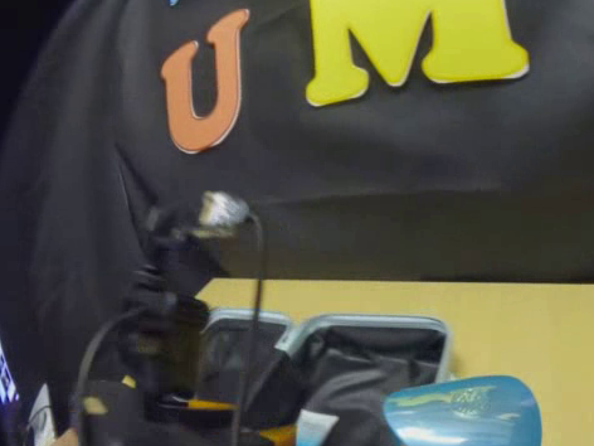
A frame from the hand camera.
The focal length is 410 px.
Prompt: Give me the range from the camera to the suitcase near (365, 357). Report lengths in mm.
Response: 532 millimetres from the camera.

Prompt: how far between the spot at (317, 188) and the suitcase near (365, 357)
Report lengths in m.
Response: Roughly 0.347 metres in a straight line.

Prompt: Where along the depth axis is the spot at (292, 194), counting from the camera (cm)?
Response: That's 76.6 centimetres.

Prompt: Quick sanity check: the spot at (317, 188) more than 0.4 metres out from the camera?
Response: Yes.

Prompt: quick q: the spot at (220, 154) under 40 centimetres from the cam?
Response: No.

